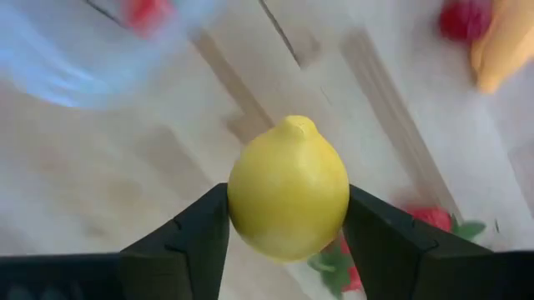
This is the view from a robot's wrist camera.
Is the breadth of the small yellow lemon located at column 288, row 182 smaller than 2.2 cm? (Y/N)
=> N
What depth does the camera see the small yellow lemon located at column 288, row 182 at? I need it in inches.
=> 3.4 in or so.
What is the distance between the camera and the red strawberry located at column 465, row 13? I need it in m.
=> 0.150 m from the camera.
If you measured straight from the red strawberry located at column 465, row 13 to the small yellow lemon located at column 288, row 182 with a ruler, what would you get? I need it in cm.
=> 15.0 cm or so.
